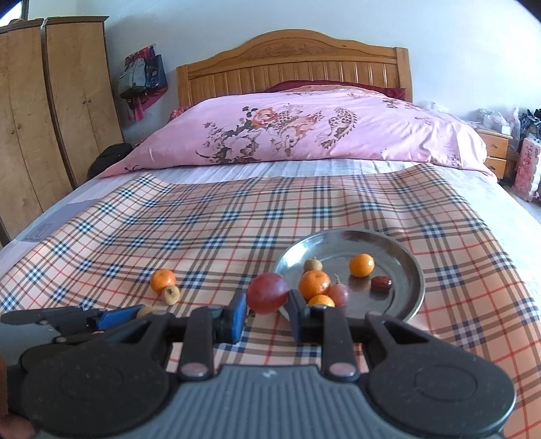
How far is the red date at (381, 282) from where the picture was taken, in cm? No need to be exact.

Approximately 31 centimetres

How far is the spot at (287, 25) from where the picture was taken, in cm? No need to be exact.

Approximately 147 centimetres

How far is the small brown fruit at (312, 264) from where the picture was taken, in cm? No need to be exact.

Approximately 36 centimetres

How far is the red grape at (267, 291) from where the picture was taken, in cm? No need to be exact.

Approximately 13 centimetres

How far is the spot at (333, 339) from where the picture was taken, in cm? No need to be exact.

Approximately 7 centimetres

